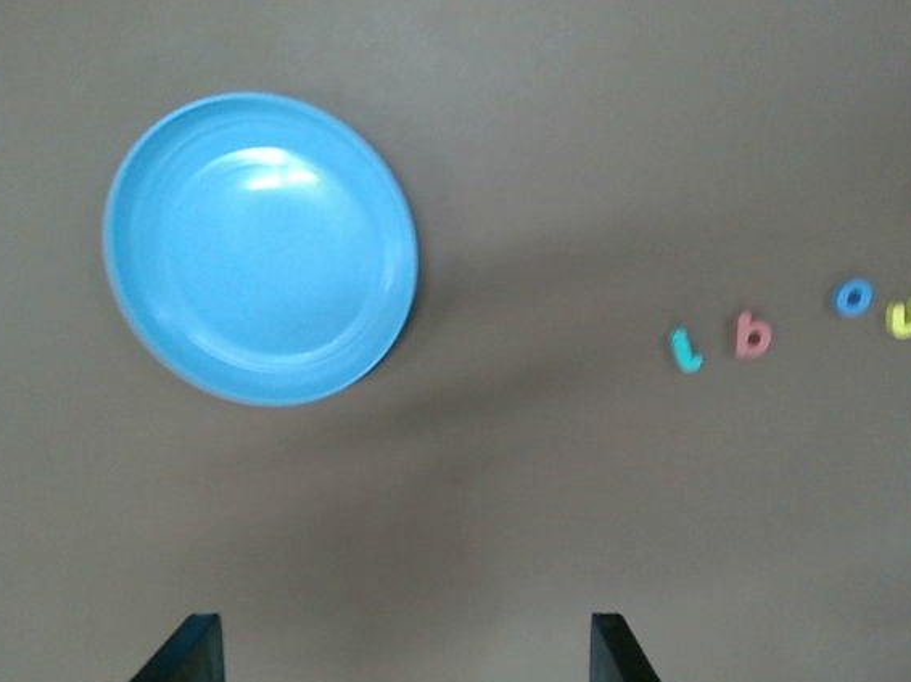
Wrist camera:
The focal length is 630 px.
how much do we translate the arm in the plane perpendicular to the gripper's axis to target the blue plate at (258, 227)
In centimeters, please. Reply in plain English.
Needs 11.4 centimeters to the left and 14.8 centimeters up to point at the blue plate at (258, 227).

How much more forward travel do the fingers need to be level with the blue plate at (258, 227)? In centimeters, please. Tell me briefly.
25.7 centimeters more.

